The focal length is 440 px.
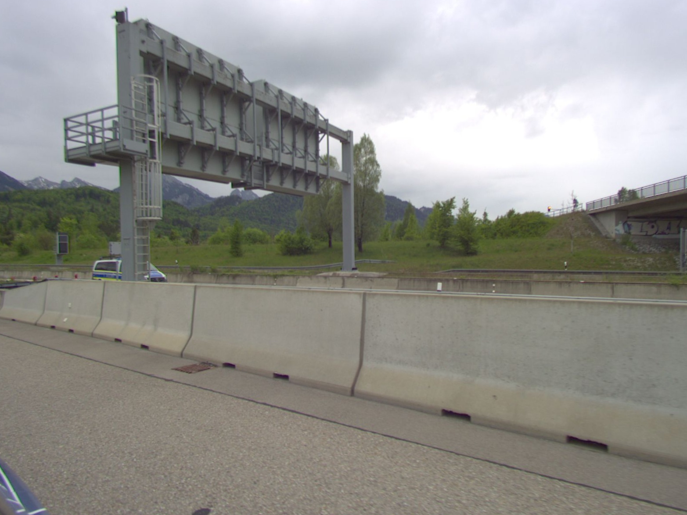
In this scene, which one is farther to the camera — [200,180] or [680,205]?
[680,205]

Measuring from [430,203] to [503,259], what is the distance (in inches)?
909

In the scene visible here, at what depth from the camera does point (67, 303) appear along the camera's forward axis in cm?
1067

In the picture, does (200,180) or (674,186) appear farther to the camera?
(674,186)

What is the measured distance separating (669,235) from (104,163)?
60605 millimetres

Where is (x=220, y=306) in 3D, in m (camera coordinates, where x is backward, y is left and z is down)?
(-6.74, 1.89, 0.74)

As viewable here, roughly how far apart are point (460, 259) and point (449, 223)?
6.56 metres

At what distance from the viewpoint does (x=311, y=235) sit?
6291cm

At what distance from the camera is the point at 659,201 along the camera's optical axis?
4554 cm

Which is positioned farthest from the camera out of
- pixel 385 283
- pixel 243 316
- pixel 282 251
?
pixel 282 251

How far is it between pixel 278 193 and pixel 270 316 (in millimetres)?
18416

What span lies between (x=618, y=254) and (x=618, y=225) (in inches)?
314

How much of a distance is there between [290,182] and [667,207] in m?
43.9

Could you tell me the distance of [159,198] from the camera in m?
13.8

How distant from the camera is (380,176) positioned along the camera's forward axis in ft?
179

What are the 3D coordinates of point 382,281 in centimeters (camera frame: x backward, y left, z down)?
(-2529, -227, 137)

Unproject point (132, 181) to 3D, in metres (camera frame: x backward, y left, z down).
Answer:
(-14.02, 6.73, -2.34)

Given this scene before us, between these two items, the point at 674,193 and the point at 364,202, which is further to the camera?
the point at 364,202

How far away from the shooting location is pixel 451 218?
56.5 m

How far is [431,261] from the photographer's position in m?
50.1

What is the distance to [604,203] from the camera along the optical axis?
5655 cm

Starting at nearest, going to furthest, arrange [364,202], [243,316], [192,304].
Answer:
[243,316]
[192,304]
[364,202]

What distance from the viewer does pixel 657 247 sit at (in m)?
49.7
